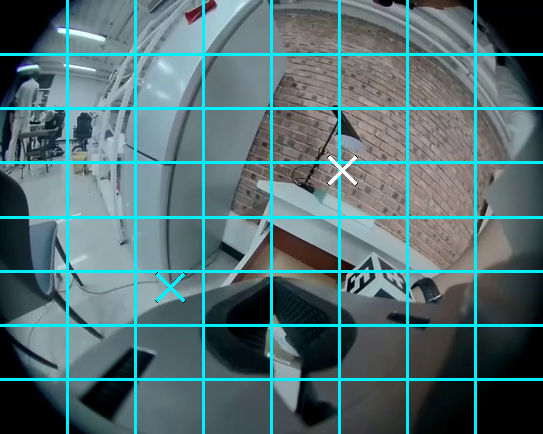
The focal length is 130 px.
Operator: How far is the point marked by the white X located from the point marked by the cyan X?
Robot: around 125.0 cm
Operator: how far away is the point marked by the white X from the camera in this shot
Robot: around 69.6 cm
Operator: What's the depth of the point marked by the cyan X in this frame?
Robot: around 58.2 cm
